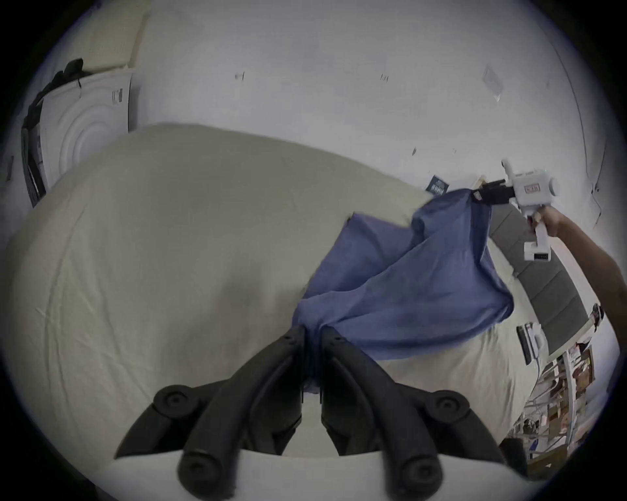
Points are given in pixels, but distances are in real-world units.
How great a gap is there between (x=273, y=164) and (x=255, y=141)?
26.5 cm

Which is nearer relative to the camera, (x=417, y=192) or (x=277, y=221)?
(x=277, y=221)

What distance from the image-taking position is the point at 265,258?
242 millimetres

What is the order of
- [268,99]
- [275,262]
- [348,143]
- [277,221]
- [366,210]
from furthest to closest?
[348,143] > [268,99] > [366,210] > [277,221] > [275,262]

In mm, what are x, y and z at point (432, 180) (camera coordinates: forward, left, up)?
(976, -760, 455)

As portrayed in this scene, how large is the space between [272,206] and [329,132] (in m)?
0.693

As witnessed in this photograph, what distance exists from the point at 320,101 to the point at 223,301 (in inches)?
35.52

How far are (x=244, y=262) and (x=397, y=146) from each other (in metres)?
1.004

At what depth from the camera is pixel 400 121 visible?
735mm

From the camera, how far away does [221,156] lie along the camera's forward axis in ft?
1.413

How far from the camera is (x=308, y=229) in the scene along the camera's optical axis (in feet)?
1.034

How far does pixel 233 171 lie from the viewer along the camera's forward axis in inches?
15.12

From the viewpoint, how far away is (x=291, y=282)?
23.1cm

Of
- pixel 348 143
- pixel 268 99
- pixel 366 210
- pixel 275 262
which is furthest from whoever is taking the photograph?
pixel 348 143

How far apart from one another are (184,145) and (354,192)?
556 mm

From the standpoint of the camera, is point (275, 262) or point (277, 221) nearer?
point (275, 262)

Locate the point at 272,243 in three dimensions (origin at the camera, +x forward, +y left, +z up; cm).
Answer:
(26.5, 6.0, 1.1)

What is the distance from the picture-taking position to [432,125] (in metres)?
0.730

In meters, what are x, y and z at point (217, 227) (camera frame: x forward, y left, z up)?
(0.249, 0.143, 0.036)

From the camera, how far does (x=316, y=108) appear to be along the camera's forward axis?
69.6 centimetres

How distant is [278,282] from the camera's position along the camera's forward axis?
0.736 ft

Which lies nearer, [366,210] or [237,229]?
[237,229]

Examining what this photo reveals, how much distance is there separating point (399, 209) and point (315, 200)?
31.2cm
